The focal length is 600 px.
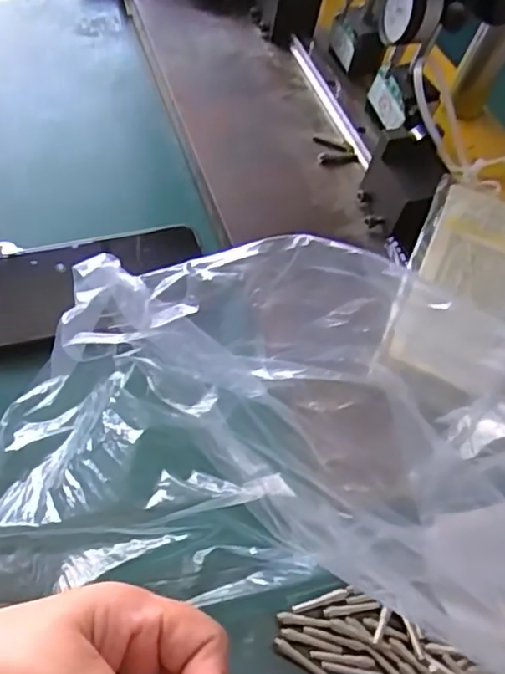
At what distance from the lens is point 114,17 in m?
0.601

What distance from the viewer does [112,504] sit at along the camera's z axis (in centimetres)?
26.4

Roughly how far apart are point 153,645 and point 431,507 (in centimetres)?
15.6

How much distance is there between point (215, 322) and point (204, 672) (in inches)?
5.72

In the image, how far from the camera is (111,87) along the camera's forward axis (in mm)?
520

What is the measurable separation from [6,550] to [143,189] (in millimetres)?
288

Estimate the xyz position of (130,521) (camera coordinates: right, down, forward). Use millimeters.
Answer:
(-59, 86, 268)

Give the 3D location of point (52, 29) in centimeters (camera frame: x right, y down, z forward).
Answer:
(-20.1, -29.7, 58.1)

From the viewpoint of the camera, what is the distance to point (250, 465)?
0.900 ft

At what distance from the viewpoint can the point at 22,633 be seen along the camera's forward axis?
0.215 metres

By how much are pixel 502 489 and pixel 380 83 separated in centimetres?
31.5

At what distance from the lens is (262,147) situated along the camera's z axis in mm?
488

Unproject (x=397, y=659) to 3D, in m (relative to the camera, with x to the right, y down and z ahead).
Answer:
(0.064, 0.153, 0.293)

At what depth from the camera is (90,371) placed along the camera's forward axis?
12.62 inches

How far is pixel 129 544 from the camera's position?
0.295m

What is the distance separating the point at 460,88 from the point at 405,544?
14.63 inches

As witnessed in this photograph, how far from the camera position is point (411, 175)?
0.429 meters
